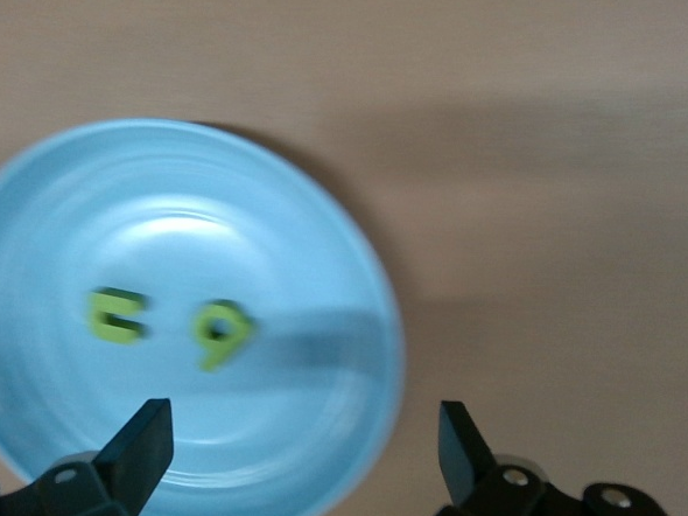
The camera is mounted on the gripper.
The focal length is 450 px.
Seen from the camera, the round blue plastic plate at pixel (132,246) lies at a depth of 20.4 cm.
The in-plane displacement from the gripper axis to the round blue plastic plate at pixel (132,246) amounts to 8.1 cm to the left and 6.2 cm up.
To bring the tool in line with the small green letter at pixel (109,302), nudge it left.
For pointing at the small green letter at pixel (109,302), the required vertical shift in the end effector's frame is up.
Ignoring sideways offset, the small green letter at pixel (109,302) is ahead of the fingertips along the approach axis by 4.4 cm.
